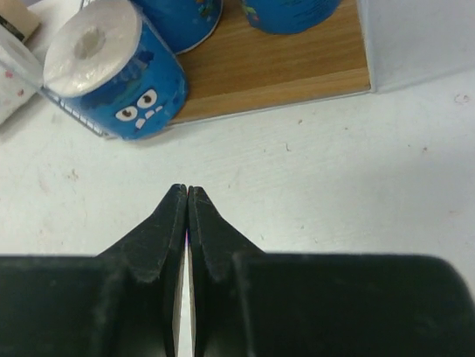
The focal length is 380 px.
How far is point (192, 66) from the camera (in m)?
0.424
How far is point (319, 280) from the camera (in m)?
0.032
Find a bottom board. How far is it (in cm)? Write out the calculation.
Pixel: (254, 70)
Edge pixels: (184, 53), (359, 24)
Apparent span = sqrt((359 - 184)^2 + (53 - 24)^2) = 177 px
Real span ≈ 18.5 cm
Depth = focal length * real span / apparent span = 380 * 18.5 / 177 = 39.7 cm
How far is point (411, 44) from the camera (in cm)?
34.3
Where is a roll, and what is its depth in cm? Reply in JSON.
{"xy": [115, 77], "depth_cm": 32.9}
